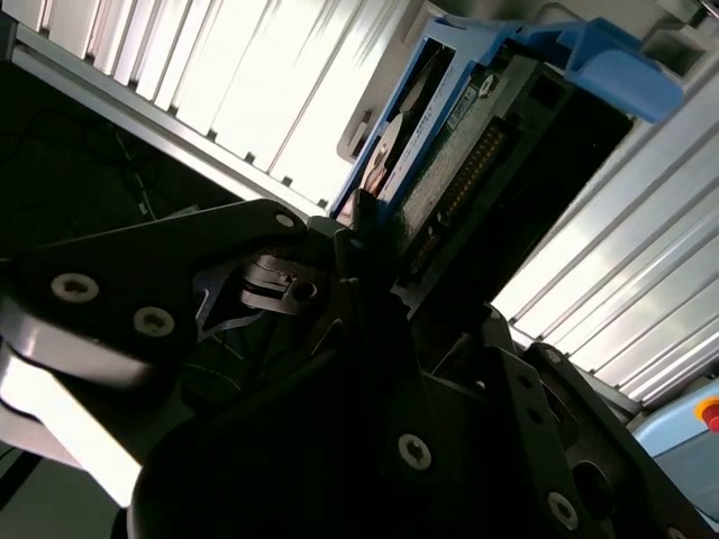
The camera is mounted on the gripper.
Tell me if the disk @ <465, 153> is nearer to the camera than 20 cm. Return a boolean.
True
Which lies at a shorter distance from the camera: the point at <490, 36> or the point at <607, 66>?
The point at <607, 66> is nearer.
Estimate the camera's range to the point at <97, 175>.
Estimated at 131.4 cm.
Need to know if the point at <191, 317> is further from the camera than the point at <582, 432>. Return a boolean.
False
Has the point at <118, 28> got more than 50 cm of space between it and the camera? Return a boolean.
False
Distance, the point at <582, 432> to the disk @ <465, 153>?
They're about 7.2 cm apart.
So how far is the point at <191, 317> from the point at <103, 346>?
My estimate is 1.4 cm.
